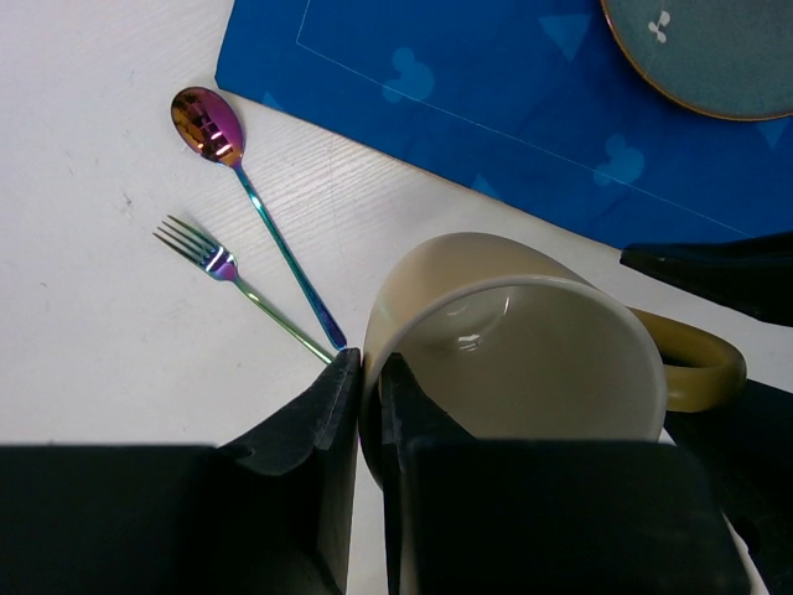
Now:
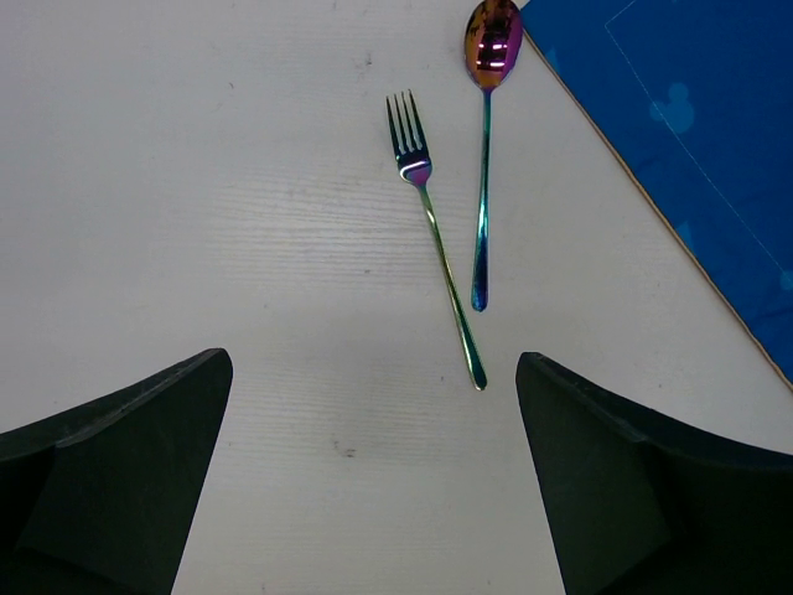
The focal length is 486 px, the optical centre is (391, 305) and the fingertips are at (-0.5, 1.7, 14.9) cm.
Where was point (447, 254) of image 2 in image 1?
[290, 320]
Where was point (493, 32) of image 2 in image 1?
[202, 127]
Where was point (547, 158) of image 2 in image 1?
[321, 191]
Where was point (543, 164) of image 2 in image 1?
[322, 198]
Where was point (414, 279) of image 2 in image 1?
[278, 352]
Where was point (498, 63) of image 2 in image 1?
[224, 148]
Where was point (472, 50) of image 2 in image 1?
[195, 147]
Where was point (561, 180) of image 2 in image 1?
[346, 202]
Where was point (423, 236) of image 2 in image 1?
[261, 316]
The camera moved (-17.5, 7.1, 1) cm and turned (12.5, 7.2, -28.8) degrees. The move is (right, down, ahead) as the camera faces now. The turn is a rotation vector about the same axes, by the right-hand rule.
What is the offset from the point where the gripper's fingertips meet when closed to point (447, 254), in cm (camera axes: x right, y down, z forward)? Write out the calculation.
Same point in image 1: (290, 320)
Lens distortion: small
With the camera's turn undone = (290, 320) rotated by (-12.5, -7.2, 28.8) degrees = (203, 357)
Shift in x = 203 - 447 = -244 px
Pixels from centre = 203 - 391 = -188 px
Depth = (focal length * move right - pixels from centre * move ahead) / shift = (486 * (-17.5) - (-188) * 1) / (-244) = (-8505 - (-188)) / (-244) = -8317 / (-244) = 34.1 cm
Right of the camera = (x - centre x) * depth / focal length = (447 - 391) * 34.1 / 486 = 3.9 cm
Down from the camera = (y - centre y) * depth / focal length = (254 - 305) * 34.1 / 486 = -3.6 cm
From the fingertips = (right, down, depth) - fingertips = (3.9, -3.6, 34.1) - (-0.5, 1.7, 14.9) = (4.4, -5.3, 19.2) cm
Between the fingers? no
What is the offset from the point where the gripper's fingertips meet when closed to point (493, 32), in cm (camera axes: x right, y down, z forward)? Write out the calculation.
Same point in image 1: (202, 127)
Lens distortion: small
With the camera's turn undone = (202, 127) rotated by (-12.5, -7.2, 28.8) degrees = (230, 151)
Shift in x = 230 - 493 = -263 px
Pixels from centre = 230 - 391 = -161 px
Depth = (focal length * move right - pixels from centre * move ahead) / shift = (486 * (-17.5) - (-161) * 1) / (-263) = (-8505 - (-161)) / (-263) = -8344 / (-263) = 31.7 cm
Right of the camera ≈ 6.8 cm
Down from the camera ≈ -18.0 cm
From the fingertips = (right, down, depth) - fingertips = (6.8, -18.0, 31.7) - (-0.5, 1.7, 14.9) = (7.3, -19.7, 16.8) cm
Between the fingers? no
